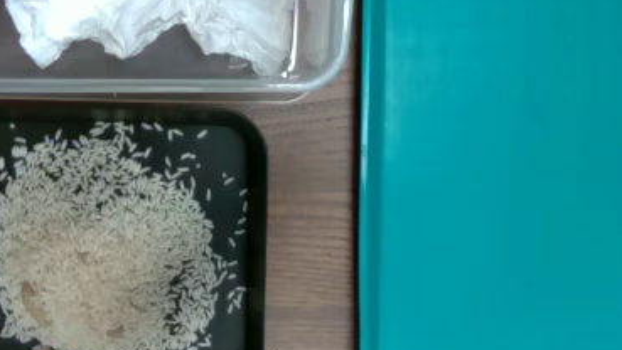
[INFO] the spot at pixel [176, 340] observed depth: 33.2cm
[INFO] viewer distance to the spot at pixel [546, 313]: 36.4cm
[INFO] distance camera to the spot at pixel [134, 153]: 31.5cm
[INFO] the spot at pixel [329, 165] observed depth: 33.5cm
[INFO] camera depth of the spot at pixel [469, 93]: 33.9cm
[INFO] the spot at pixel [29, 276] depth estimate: 31.5cm
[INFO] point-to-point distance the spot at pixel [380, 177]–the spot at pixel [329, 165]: 3.2cm
